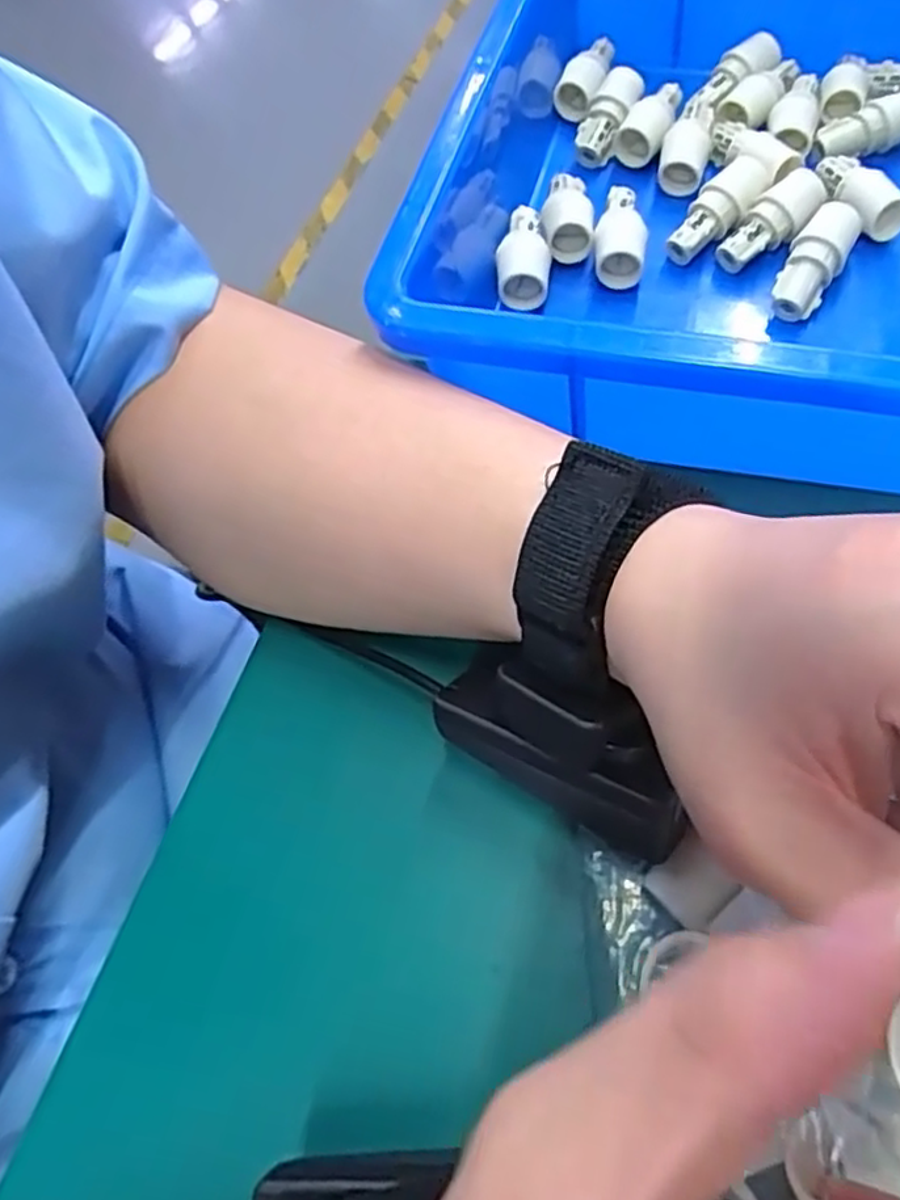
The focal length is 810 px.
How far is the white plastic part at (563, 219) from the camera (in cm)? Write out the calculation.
Edge pixels: (566, 173), (566, 265)
True span ~ 4.1 cm
Span in the image = 265 - 173 = 92 px
Depth = focal length * true span / span in the image = 810 * 4.1 / 92 = 36.1 cm
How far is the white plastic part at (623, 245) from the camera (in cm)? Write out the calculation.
Edge pixels: (626, 186), (614, 291)
True span ~ 4.5 cm
Span in the image = sqrt((626 - 614)**2 + (291 - 186)**2) = 106 px
Depth = focal length * true span / span in the image = 810 * 4.5 / 106 = 34.4 cm
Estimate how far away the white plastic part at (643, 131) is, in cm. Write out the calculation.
Edge pixels: (668, 83), (626, 168)
True span ~ 4.6 cm
Span in the image = sqrt((668 - 626)**2 + (168 - 83)**2) = 95 px
Depth = focal length * true span / span in the image = 810 * 4.6 / 95 = 39.2 cm
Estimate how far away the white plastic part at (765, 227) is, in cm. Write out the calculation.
Edge pixels: (815, 173), (729, 273)
True span ~ 5.7 cm
Span in the image = sqrt((815 - 729)**2 + (273 - 173)**2) = 132 px
Depth = focal length * true span / span in the image = 810 * 5.7 / 132 = 35.0 cm
